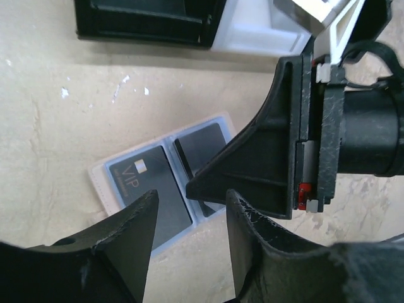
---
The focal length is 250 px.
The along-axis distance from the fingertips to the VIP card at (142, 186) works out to 2 inches.
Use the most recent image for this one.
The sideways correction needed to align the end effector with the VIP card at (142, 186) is 2 inches to the left.
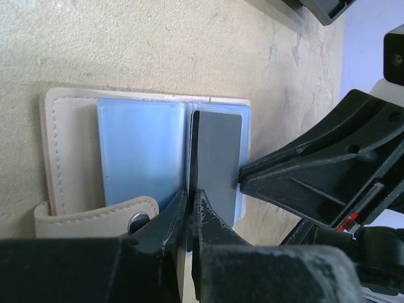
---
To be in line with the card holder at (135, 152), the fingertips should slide 1 inch to the left.
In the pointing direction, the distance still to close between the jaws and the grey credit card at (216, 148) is 1 inch.
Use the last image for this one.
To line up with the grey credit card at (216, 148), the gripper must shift right.
